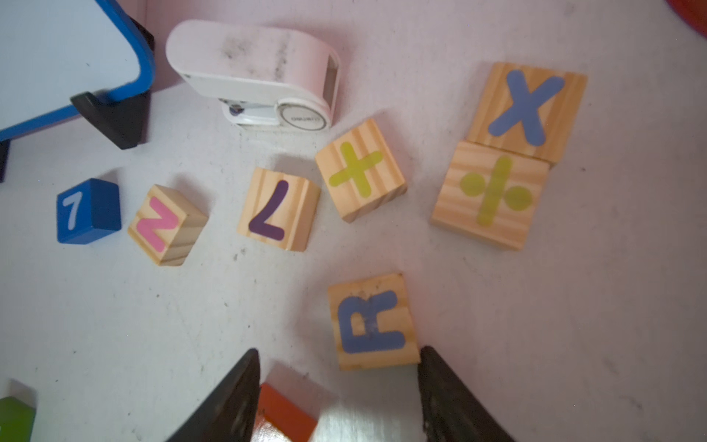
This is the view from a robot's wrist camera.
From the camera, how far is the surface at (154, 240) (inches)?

5.1

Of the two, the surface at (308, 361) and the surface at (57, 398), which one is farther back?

surface at (57, 398)

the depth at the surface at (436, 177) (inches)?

4.2

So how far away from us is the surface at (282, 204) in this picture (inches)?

4.3

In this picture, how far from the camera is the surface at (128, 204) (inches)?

6.2

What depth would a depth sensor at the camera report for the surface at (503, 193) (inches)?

3.4

